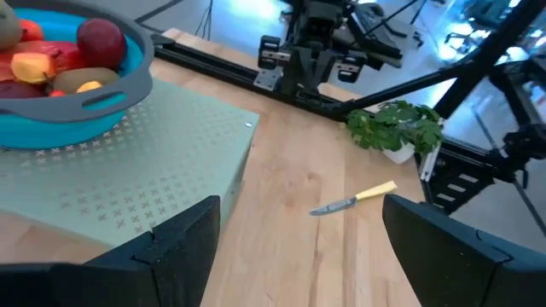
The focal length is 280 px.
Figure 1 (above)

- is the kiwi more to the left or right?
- Left
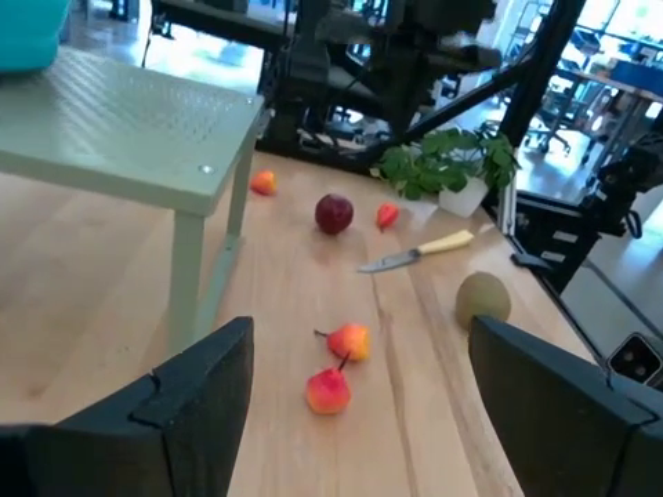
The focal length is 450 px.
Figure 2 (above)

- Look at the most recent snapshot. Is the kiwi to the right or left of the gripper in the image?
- Right
